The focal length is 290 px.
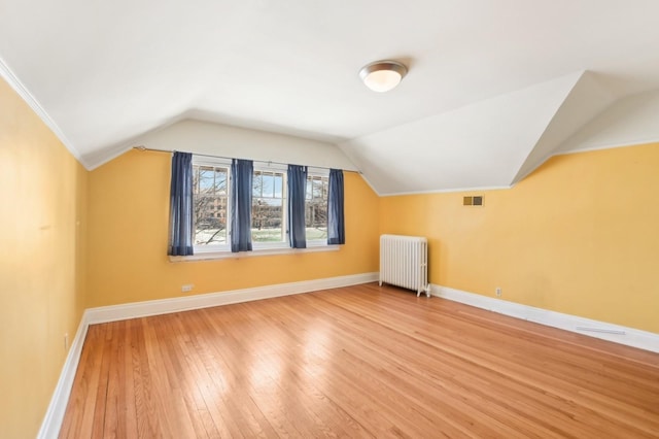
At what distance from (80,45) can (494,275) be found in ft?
15.3

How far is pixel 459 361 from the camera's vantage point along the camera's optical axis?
266 centimetres

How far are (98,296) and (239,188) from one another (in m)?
2.09

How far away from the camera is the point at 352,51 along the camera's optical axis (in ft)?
7.35

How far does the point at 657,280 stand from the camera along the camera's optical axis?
286 centimetres

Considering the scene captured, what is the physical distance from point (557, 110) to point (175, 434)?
4006mm

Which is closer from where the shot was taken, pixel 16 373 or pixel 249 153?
pixel 16 373

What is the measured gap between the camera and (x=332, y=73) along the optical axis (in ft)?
8.52

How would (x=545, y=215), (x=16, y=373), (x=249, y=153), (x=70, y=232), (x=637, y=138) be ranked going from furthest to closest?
1. (x=249, y=153)
2. (x=545, y=215)
3. (x=637, y=138)
4. (x=70, y=232)
5. (x=16, y=373)

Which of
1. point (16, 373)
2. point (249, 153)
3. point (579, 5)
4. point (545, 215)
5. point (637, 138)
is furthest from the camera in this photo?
point (249, 153)

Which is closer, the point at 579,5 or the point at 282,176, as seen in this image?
the point at 579,5

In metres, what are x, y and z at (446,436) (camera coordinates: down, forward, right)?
(1.29, 1.75, 0.70)

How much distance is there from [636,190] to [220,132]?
4.87 m

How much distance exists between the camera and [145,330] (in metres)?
3.23

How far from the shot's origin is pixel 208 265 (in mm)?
4070

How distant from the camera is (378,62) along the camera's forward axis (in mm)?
2381

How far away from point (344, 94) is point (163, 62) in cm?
178

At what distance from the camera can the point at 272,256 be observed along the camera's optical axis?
182 inches

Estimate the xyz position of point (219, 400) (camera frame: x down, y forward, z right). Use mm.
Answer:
(1272, 2066, -772)

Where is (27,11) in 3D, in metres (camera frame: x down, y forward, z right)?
(-0.60, 0.84, -0.87)

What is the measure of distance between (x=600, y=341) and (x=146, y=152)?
5616 millimetres

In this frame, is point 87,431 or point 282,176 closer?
point 87,431

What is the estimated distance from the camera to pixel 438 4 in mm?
1729
